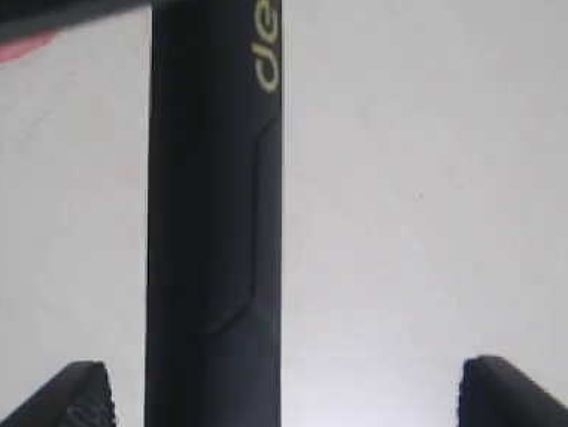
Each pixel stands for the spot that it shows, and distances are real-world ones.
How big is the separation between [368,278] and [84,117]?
0.18m

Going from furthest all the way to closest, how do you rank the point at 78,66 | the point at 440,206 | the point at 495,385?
the point at 440,206
the point at 78,66
the point at 495,385

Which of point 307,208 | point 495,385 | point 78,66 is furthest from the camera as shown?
point 307,208

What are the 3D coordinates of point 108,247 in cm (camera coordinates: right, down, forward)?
(-7.9, 1.5, 32.9)

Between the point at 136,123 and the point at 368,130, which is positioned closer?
the point at 136,123

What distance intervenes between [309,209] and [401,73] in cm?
8.7

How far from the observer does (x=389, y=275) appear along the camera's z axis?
41.0 centimetres

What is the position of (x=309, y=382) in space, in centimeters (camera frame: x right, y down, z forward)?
(1.4, 9.1, 39.8)

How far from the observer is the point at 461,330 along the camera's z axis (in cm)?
44.5

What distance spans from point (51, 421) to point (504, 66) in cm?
37.5

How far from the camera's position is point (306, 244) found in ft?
1.24

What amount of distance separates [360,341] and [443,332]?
0.06 meters

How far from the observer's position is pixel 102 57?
312 millimetres

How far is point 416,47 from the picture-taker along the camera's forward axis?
0.39m

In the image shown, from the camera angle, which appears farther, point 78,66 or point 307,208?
point 307,208

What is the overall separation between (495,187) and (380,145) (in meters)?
0.09

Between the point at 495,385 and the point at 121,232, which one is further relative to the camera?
the point at 121,232

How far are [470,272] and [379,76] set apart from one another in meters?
0.14

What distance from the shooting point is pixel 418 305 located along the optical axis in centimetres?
42.4

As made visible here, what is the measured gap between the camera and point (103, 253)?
32.9 cm

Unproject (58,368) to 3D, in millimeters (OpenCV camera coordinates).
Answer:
(-101, 69, 330)

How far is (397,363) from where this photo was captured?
1.398 ft

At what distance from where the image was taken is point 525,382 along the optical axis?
10.6 centimetres
